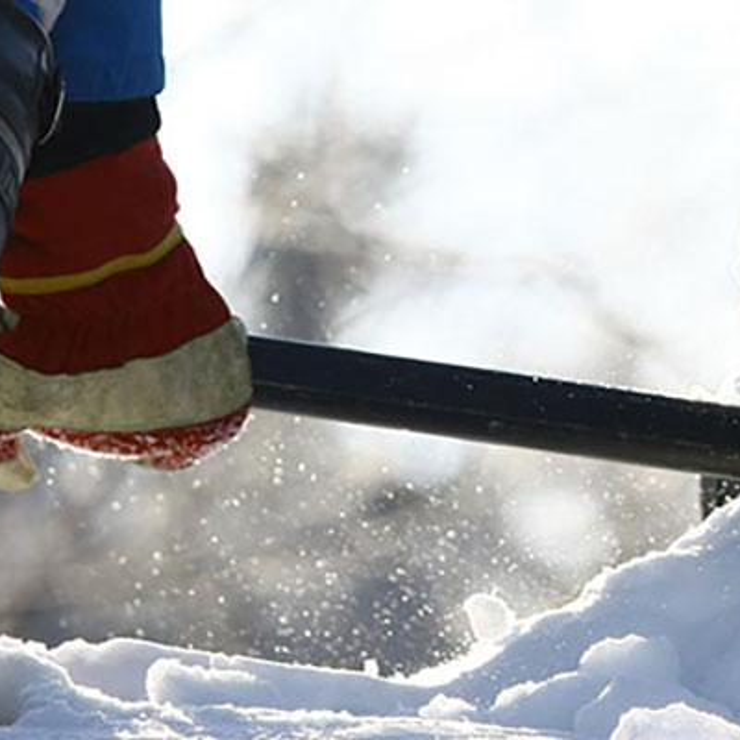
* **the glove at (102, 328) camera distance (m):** 2.48
